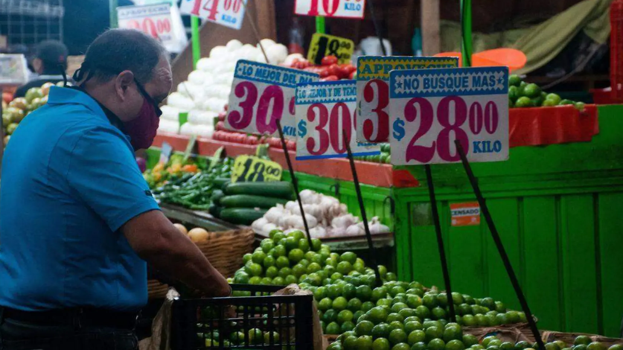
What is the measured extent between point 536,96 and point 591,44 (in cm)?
576

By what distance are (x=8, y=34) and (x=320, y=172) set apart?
1835 cm

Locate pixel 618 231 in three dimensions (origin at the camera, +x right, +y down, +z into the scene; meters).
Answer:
(1.99, 0.37, 5.87)

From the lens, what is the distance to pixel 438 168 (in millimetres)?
5538

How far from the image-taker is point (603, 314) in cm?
584

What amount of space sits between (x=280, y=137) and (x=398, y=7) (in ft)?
27.5

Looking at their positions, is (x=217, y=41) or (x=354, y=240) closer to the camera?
(x=354, y=240)

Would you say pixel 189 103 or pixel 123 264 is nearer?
pixel 123 264

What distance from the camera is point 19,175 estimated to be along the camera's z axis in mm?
2987

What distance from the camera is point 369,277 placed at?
422cm

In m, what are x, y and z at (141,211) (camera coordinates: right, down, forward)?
(-0.54, 0.11, 2.85)

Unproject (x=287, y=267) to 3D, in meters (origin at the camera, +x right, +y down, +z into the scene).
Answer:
(-0.12, 0.48, 4.69)

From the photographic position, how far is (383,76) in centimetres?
421

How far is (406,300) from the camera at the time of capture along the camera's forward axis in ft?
12.9

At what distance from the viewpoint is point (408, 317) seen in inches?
143

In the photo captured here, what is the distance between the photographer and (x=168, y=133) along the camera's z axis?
11103mm

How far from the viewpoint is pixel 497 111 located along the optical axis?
3.74 metres

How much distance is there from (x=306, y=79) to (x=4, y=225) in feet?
9.21

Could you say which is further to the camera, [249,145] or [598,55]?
[598,55]

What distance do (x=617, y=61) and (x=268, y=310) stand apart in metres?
5.15

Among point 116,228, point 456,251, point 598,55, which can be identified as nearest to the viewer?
point 116,228

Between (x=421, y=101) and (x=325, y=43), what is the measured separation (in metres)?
5.51

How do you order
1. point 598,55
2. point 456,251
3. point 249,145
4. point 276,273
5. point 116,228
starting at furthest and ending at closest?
point 598,55 > point 249,145 > point 456,251 > point 276,273 > point 116,228
